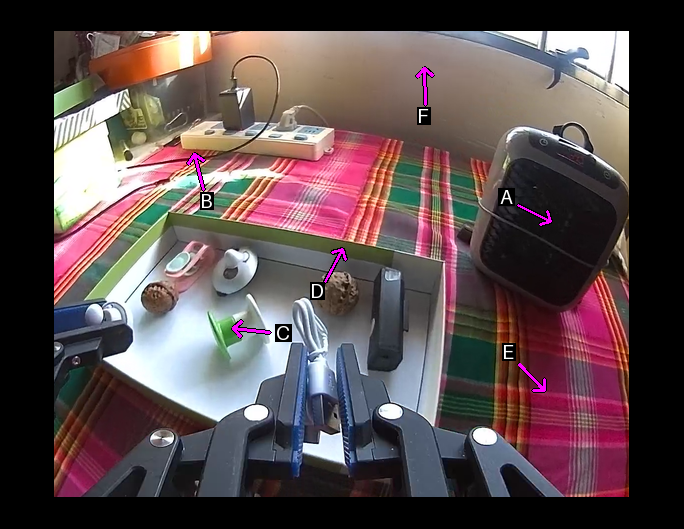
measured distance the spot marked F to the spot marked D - 412 mm
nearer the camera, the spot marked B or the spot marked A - The spot marked A
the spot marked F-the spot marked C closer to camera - The spot marked C
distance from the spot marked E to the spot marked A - 120 mm
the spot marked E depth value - 172 mm
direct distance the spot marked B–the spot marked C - 374 mm
